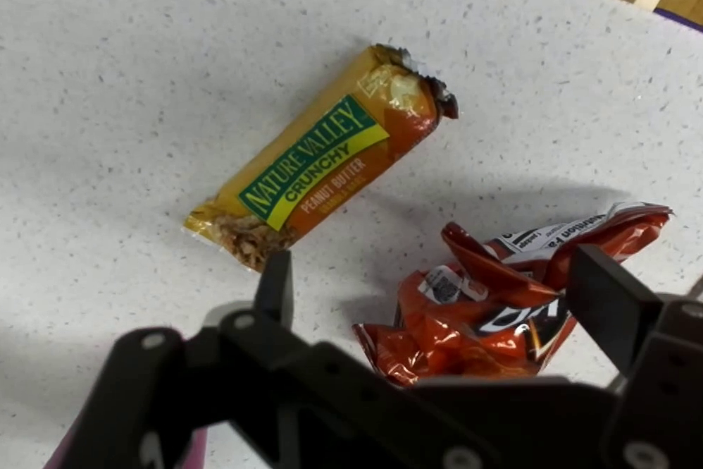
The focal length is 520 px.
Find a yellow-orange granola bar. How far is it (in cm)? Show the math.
Position in the image: (316, 158)
Edge pixels: (217, 244), (421, 74)
Apparent size = √((421 − 217)² + (244 − 74)²) = 266 px
Real size ≈ 11.7 cm
Depth = focal length × real size ÷ apparent size = 520 × 11.7 ÷ 266 = 22.9 cm
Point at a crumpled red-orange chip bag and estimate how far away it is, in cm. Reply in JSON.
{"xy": [478, 314], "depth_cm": 21.8}
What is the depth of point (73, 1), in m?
0.209
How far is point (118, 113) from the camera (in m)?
0.231
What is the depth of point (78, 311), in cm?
28.1
